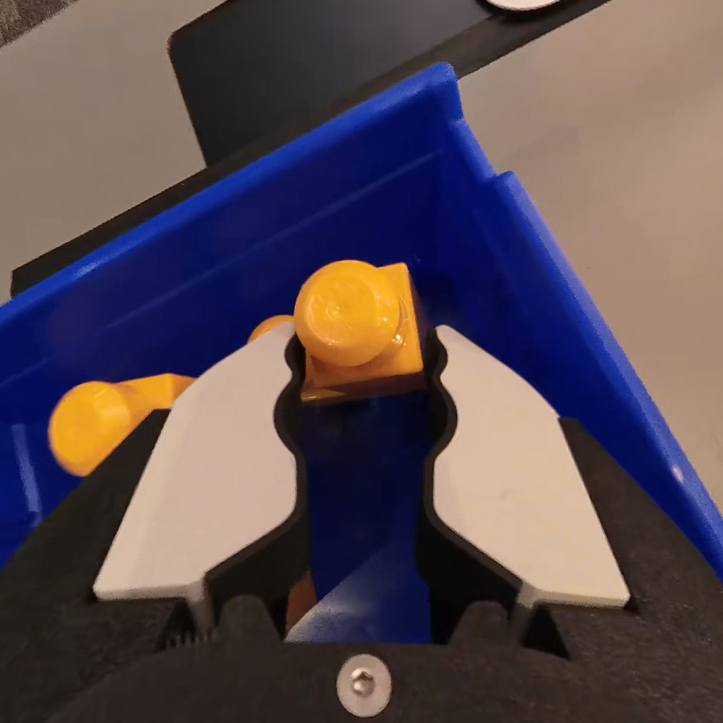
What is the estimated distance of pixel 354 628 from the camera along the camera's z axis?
0.199 meters

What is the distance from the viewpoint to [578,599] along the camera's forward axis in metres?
0.062

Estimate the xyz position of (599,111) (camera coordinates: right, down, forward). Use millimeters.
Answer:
(108, -113, 208)

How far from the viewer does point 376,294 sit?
11.4 centimetres

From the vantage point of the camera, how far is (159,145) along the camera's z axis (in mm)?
267

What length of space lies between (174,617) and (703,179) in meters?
0.241

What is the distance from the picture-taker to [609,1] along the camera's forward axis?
214 mm

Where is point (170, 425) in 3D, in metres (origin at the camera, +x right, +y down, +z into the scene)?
(-0.037, 0.012, 0.090)

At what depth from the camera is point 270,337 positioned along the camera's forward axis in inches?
4.63

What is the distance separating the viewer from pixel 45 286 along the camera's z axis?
0.137 m

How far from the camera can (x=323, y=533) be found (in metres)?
0.209

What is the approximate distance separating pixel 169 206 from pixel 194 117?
0.177 ft

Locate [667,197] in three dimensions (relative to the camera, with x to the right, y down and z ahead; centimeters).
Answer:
(13.0, -7.0, 19.5)

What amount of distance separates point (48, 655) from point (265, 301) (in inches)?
5.55

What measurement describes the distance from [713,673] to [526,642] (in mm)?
21

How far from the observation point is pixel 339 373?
0.133 m

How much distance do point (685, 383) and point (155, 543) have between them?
197 mm
